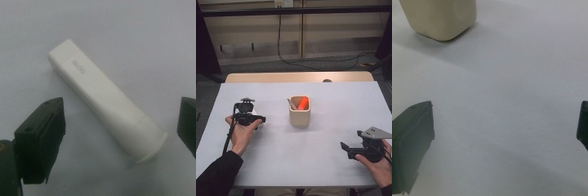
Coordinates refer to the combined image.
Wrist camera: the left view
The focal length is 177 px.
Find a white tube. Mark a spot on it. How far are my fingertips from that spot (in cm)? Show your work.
Where the fingertips would meet: at (120, 108), depth ≈ 11.2 cm
White tube: at (105, 96), depth ≈ 10.3 cm
Forward = object depth - fingertip depth = 10.3 - 11.2 = -0.9 cm
Right of the fingertips ≈ -1.0 cm
Down from the fingertips ≈ -0.8 cm
Straight-line distance = √(forward² + right² + down²) = √((-0.9)² + (-1.0)² + (-0.8)²) = 1.6 cm
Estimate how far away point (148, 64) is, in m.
0.137
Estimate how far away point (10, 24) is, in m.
0.135
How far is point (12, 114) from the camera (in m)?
0.117
